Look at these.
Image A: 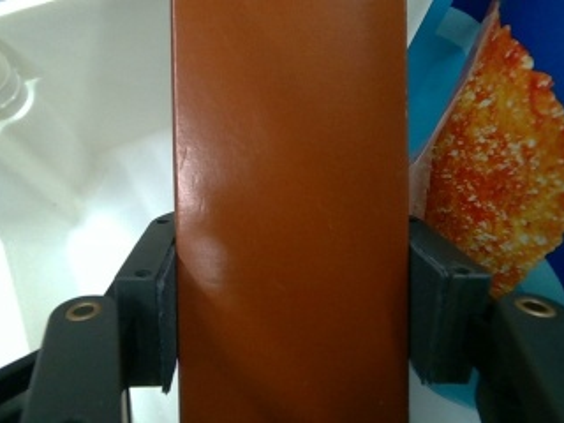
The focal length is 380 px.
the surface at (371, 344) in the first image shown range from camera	8 cm.
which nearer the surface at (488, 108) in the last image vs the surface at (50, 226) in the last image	The surface at (488, 108) in the last image.
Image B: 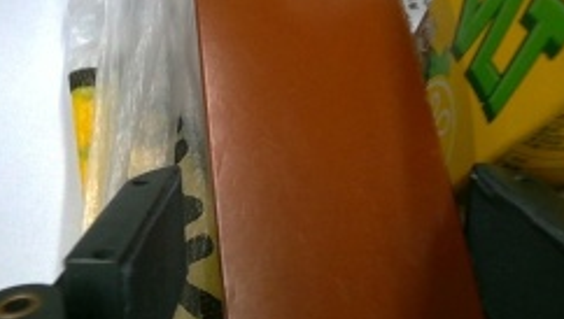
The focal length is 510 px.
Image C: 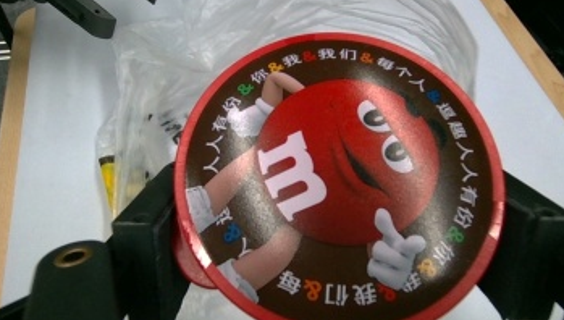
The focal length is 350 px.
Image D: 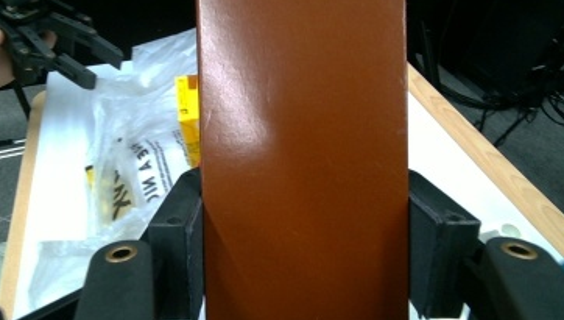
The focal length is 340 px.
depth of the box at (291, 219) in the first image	8 cm.
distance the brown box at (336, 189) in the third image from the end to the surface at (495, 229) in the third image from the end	3 cm.
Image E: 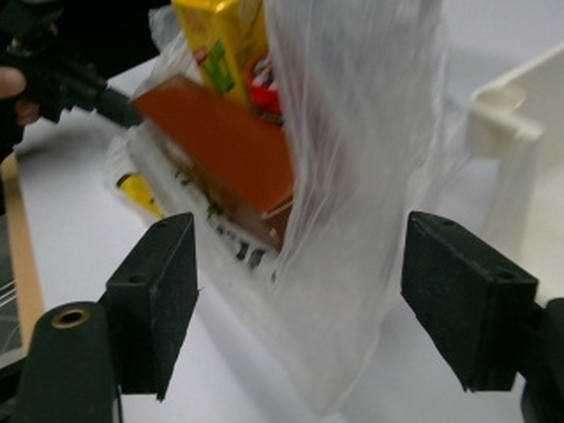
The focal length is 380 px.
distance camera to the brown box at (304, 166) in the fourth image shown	8 cm.
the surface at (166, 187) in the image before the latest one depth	37 cm.
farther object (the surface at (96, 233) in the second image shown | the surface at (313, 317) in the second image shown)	The surface at (313, 317) in the second image shown.
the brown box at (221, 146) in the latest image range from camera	22 cm.
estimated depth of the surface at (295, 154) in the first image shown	8 cm.
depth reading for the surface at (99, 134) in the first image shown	16 cm.
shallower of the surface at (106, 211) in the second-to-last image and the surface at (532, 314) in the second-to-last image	The surface at (532, 314) in the second-to-last image.
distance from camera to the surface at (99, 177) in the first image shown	17 cm.
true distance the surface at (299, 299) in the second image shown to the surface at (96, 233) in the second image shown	4 cm.
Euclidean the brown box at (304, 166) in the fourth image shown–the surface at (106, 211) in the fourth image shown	30 cm.
